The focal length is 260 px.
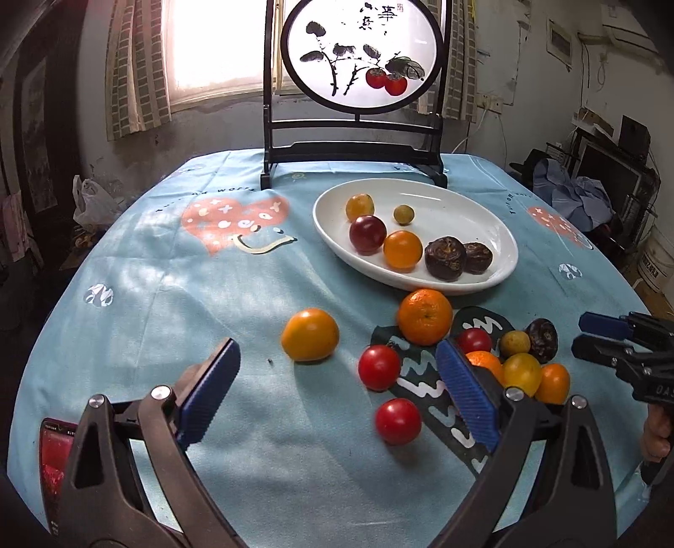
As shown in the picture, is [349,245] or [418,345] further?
[349,245]

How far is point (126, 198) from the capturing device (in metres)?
0.906

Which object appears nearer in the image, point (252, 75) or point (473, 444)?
point (473, 444)

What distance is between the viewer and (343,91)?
412 mm

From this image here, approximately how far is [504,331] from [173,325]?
0.996ft

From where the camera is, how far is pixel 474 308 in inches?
9.00

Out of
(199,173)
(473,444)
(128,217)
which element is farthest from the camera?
(199,173)

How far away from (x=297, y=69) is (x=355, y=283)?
425 millimetres

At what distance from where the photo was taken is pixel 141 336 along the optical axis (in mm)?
178

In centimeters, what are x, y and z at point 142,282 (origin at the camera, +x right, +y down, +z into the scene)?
(-21.3, 1.7, 22.5)

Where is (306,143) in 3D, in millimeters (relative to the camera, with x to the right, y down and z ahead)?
(-61, -242, 466)

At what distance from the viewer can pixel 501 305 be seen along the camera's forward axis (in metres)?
0.233

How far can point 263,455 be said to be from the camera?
12.6 cm

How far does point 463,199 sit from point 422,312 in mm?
265

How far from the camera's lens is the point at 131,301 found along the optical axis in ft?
0.668

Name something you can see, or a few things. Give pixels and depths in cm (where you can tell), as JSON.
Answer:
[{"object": "orange tomato", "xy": [309, 334], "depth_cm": 17.2}, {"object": "phone", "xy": [54, 455]}, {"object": "black framed round screen", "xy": [362, 55], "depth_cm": 36.0}, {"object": "mandarin", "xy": [425, 316], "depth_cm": 18.3}, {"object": "white oval plate", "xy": [459, 202], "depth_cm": 36.7}]

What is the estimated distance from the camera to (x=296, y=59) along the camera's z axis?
0.372 meters

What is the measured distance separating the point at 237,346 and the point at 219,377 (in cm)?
2.2
